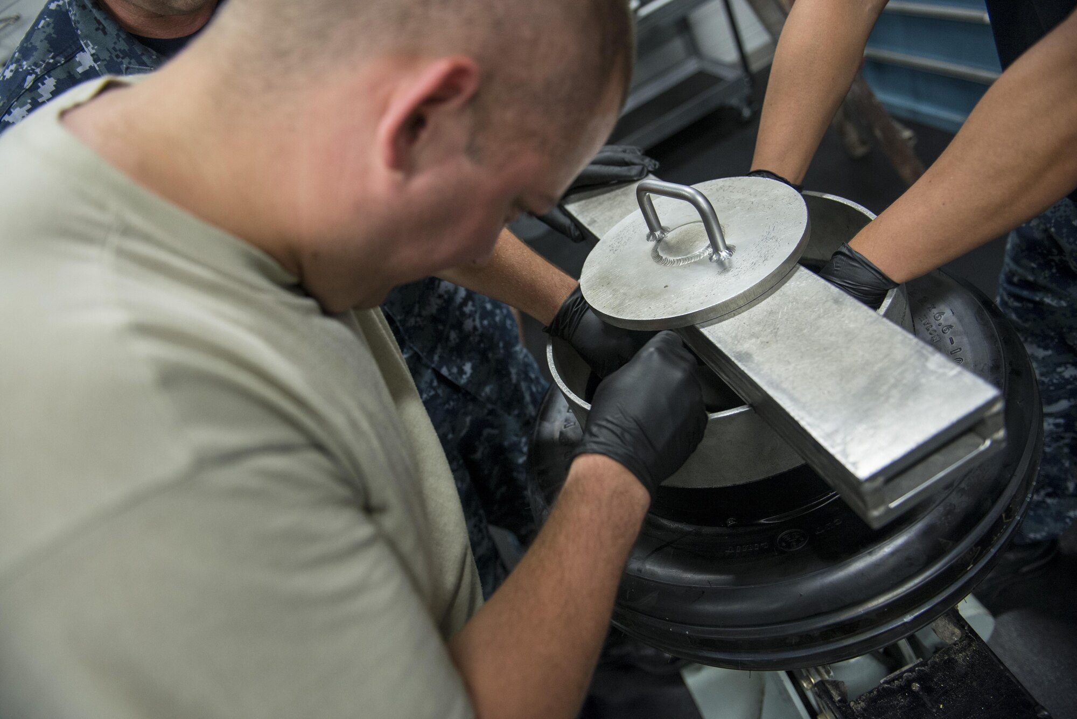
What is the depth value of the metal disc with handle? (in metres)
0.731 meters.
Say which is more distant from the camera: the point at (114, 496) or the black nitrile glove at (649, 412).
The black nitrile glove at (649, 412).
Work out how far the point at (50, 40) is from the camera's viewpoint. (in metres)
0.970 meters.
